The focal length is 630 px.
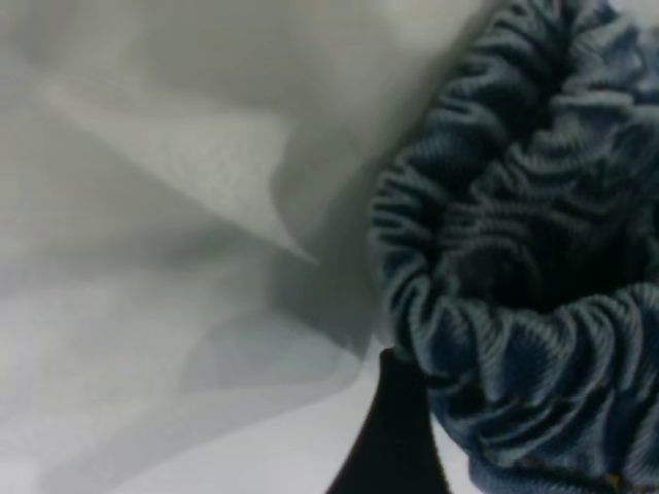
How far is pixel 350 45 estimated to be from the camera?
14.1 centimetres

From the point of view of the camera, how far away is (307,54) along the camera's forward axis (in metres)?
0.136

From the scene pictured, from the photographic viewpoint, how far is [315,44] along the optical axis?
0.136m

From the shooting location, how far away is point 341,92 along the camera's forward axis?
0.146 m

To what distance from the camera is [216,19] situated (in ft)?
0.402

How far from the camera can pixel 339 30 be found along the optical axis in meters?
0.138
